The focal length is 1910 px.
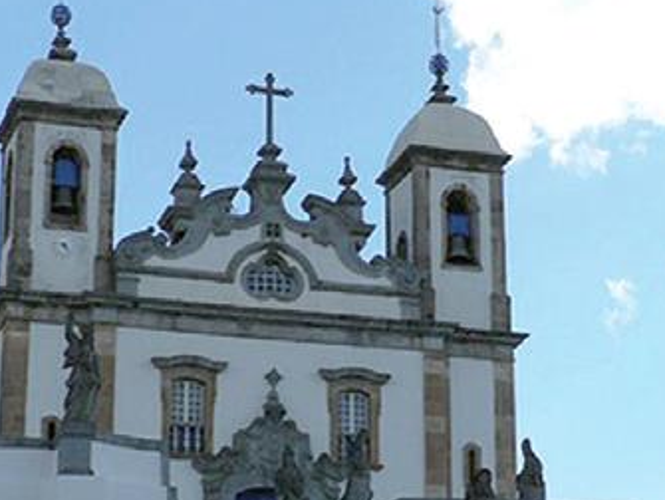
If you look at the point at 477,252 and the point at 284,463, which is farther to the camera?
the point at 477,252

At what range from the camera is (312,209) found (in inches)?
1601

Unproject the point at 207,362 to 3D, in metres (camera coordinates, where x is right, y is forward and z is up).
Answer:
(-2.45, 37.67, -2.20)

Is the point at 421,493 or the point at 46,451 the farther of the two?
the point at 421,493

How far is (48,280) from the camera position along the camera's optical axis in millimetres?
38167

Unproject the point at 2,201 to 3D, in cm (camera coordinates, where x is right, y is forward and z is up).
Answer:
(-684, 4045, 100)

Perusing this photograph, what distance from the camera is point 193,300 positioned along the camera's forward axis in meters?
38.3

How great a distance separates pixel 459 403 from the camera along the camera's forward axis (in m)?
39.3

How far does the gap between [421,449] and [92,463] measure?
12648 millimetres

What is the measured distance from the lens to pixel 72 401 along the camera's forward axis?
27221 millimetres

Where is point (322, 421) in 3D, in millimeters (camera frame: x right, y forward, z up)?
(-199, 38006, -3410)

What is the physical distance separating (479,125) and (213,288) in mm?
8208

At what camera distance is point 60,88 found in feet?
133

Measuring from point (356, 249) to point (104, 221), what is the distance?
5.27 metres

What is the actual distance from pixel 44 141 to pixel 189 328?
17.2 feet

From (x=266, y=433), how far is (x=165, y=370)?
2.34 m

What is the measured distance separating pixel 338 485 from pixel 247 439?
1972 mm

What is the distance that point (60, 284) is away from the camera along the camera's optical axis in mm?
38212

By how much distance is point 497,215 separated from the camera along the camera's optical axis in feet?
138

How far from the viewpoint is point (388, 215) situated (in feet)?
144

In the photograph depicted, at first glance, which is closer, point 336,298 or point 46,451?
point 46,451
